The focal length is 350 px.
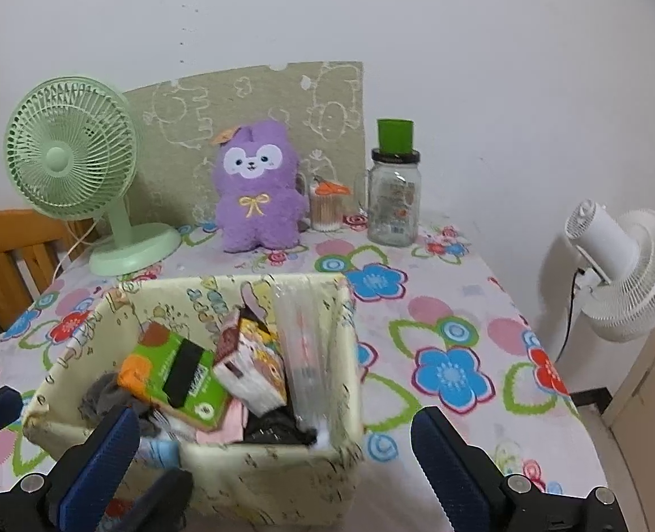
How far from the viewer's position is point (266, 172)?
1.652 ft

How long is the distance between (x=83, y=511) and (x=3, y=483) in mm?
276

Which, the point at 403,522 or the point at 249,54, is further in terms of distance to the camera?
the point at 249,54

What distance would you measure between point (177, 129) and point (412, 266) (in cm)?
46.0

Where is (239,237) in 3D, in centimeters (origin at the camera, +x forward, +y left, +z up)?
(50.3, 12.9, 4.4)

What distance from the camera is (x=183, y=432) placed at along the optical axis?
20.2 centimetres

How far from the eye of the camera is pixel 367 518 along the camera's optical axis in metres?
0.18

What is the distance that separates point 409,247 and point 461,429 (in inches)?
12.52

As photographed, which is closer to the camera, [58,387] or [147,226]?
[58,387]

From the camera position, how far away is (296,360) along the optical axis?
0.719 feet

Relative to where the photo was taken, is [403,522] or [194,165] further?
[194,165]

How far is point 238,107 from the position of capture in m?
0.55

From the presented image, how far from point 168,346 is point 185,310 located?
0.184 ft

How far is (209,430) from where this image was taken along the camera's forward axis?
19.7 cm

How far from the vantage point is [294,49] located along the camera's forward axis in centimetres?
50.4

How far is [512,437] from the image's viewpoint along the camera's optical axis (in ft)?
0.76

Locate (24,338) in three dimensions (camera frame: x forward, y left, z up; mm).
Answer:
(336, 410, -85)
